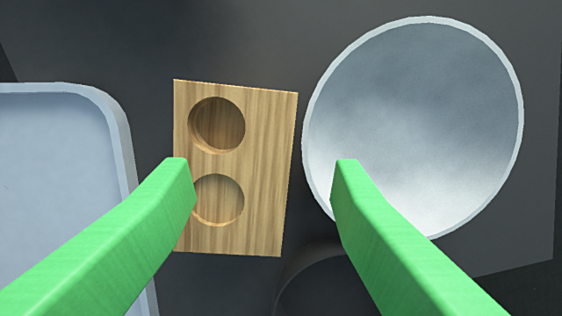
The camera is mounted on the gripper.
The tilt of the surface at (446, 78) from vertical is 48°.
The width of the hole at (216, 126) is 1.1in.
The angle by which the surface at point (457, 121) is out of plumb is 51°.
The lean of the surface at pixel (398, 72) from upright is 56°.
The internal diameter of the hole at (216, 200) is 1.1in.
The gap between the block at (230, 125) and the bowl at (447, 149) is 0.2in.
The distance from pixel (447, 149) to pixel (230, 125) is 5.7in.
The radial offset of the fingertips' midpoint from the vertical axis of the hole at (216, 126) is 1.1in.
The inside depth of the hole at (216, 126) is 0.6in.
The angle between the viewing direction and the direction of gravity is 12°.
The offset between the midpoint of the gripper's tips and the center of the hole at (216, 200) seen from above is 1.2in.
